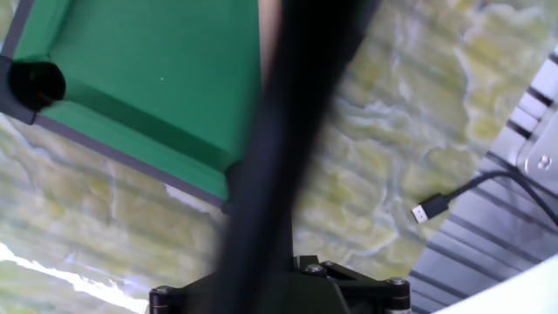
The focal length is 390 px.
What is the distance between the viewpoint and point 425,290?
472 millimetres

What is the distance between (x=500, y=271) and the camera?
47.9 centimetres

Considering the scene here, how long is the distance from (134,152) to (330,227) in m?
0.223

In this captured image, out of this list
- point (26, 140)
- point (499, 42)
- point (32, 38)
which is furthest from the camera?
point (499, 42)

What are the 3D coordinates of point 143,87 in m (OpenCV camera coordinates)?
(-0.110, -0.059, 0.314)

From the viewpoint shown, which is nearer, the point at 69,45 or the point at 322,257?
the point at 69,45

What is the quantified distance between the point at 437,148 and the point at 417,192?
52 millimetres

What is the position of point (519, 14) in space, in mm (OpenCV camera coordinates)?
(236, -147, 392)

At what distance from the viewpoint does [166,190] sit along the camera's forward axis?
15.52 inches

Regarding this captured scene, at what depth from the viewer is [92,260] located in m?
0.405

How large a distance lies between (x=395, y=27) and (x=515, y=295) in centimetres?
28.4

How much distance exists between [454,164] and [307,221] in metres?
0.171

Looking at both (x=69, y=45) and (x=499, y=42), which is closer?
(x=69, y=45)

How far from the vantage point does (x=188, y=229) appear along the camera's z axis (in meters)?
0.410

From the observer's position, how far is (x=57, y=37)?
11.39 inches

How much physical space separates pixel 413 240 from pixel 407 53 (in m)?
0.206

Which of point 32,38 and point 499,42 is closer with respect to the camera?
point 32,38

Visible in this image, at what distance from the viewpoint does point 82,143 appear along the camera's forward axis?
0.303 metres

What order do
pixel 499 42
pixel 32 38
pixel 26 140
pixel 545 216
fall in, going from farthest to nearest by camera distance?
1. pixel 545 216
2. pixel 499 42
3. pixel 26 140
4. pixel 32 38

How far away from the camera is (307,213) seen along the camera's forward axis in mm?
422

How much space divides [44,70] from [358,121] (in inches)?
11.04

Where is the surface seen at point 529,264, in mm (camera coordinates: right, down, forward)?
(303, 125, 483)

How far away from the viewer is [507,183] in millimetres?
445
